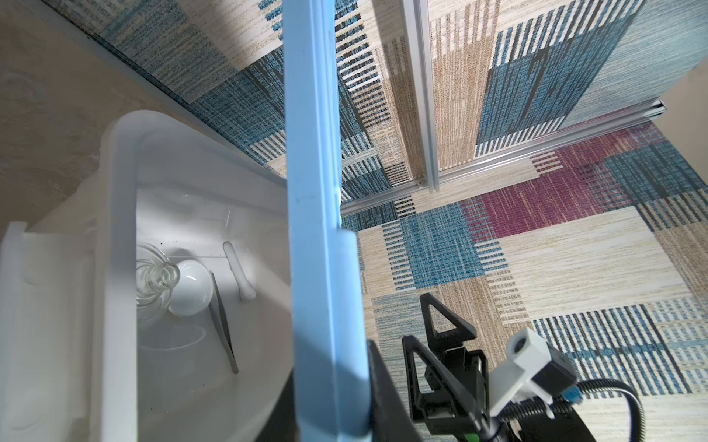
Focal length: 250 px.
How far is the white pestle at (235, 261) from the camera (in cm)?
40.1
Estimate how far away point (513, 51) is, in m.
0.436
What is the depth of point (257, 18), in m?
0.344
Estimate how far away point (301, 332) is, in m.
0.064
